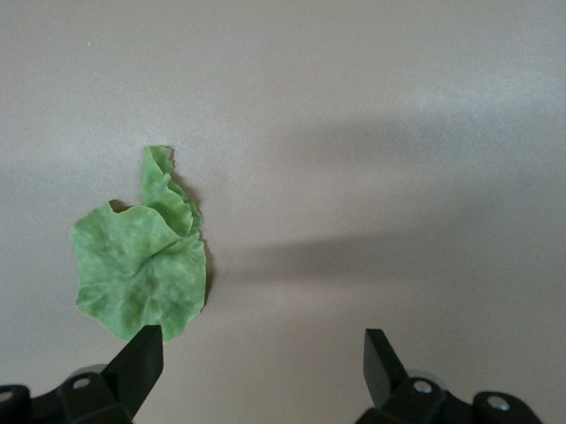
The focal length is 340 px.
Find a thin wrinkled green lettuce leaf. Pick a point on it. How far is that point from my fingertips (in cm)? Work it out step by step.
Where the fingertips would meet: pixel (264, 345), depth ≈ 16.4 cm
Thin wrinkled green lettuce leaf: pixel (140, 256), depth ≈ 24.1 cm
Forward = object depth - fingertip depth = 24.1 - 16.4 = 7.7 cm
Right of the fingertips ≈ -9.2 cm
Down from the fingertips ≈ -3.3 cm
Total distance = √(forward² + right² + down²) = √(7.7² + (-9.2)² + (-3.3)²) = 12.4 cm
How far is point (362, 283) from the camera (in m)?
0.26
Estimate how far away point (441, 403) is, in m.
0.10
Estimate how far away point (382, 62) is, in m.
0.23
